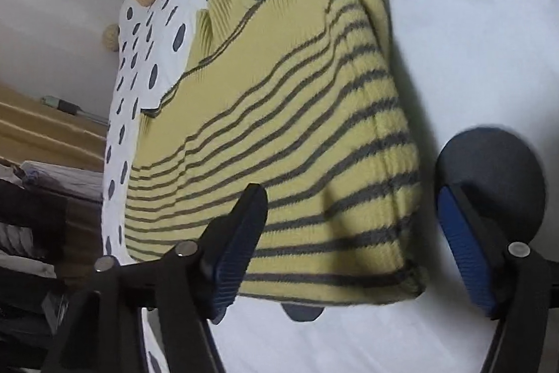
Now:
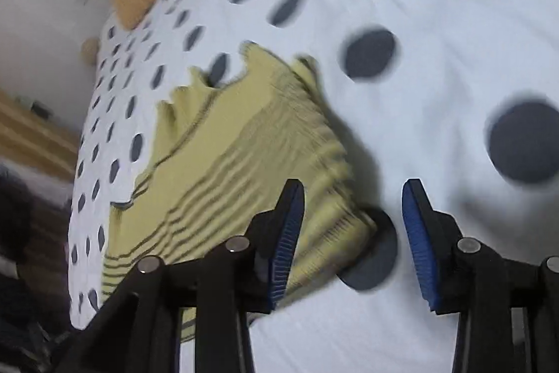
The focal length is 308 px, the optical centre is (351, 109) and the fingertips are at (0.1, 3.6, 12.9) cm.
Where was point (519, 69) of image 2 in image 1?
out of view
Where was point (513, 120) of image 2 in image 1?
out of view
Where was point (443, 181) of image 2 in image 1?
out of view
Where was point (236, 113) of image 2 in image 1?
[272, 38]
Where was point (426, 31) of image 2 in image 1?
out of view
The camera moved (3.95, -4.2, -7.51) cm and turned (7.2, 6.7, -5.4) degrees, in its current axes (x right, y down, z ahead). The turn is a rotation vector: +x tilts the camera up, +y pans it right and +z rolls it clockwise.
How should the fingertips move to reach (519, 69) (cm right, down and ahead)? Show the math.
In image 1: out of view, so can't triangulate
Estimated depth ≈ 21.3 cm
Right of the camera ≈ 13.1 cm
Down from the camera ≈ -3.1 cm
Offset = (right, down, depth) - fingertips = (13.1, -3.1, 21.3) - (0.1, 3.6, 12.9) = (13.0, -6.7, 8.4) cm
Is that point where the fingertips would close? no
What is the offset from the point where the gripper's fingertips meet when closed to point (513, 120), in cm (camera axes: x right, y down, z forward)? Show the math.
In image 1: out of view, so can't triangulate
Estimated depth ≈ 20.1 cm
Right of the camera ≈ 11.8 cm
Down from the camera ≈ 0.8 cm
Offset = (right, down, depth) - fingertips = (11.8, 0.8, 20.1) - (0.1, 3.6, 12.9) = (11.7, -2.8, 7.2) cm
Is that point where the fingertips would close? no
